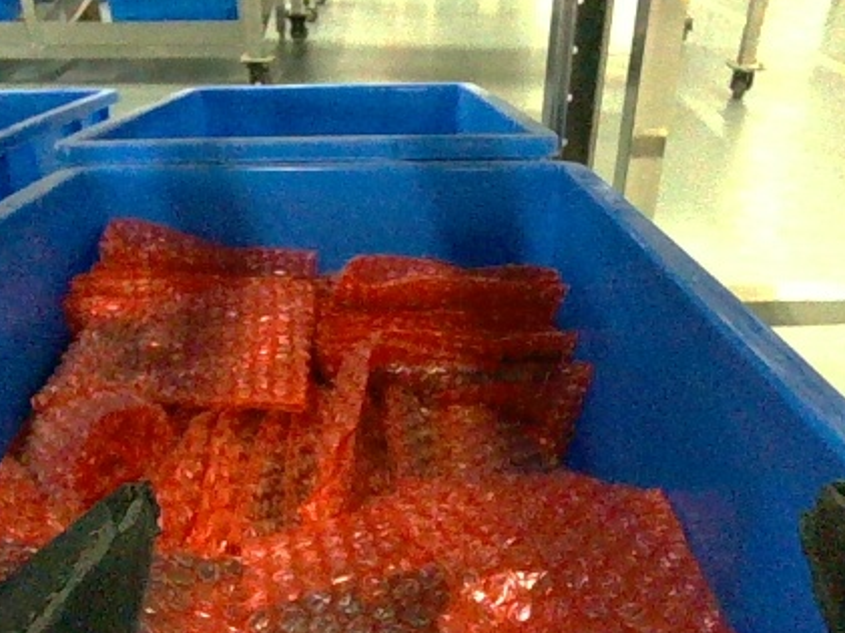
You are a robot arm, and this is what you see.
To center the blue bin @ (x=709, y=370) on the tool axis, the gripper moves 0.098 m right and 0.089 m down.
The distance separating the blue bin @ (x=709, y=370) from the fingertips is 0.211 m.
